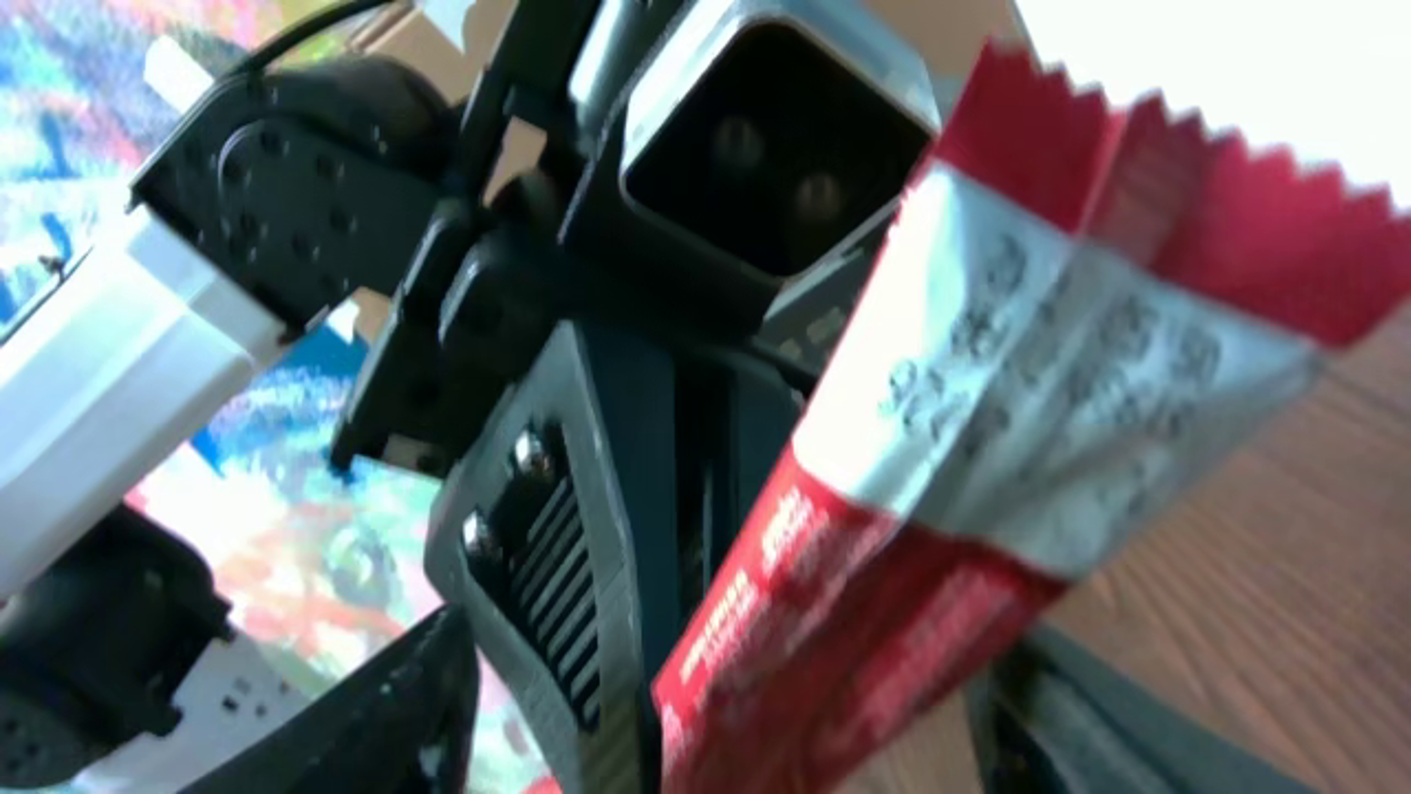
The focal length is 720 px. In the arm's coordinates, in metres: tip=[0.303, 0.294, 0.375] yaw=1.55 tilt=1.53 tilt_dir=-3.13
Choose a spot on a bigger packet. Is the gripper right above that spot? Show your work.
Bigger packet: at (1129, 274)
Where the gripper would land: (697, 656)
Offset right in the picture ≈ 0.057 m
Offset up in the picture ≈ -0.022 m (measured in the arm's xy plane; from this camera angle, the point appears above the landing spot)
Picture right, in the arm's axes = (cos(yaw), sin(yaw)) = (cos(1.55), sin(1.55)) = (0.021, 1.000)
Picture up, in the arm's axes = (-sin(yaw), cos(yaw)) = (-1.000, 0.021)
Move = offset right × picture right + offset up × picture up = 0.057 × (0.021, 1.000) + (-0.022) × (-1.000, 0.021) = (0.023, 0.057) m
Goal = tip + move = (0.303, 0.294) + (0.023, 0.057) = (0.326, 0.351) m
Length of the move = √(0.023² + 0.057²) = 0.061 m
Lined up (within 0.02 m)? 0.061 ≥ 0.02, so no
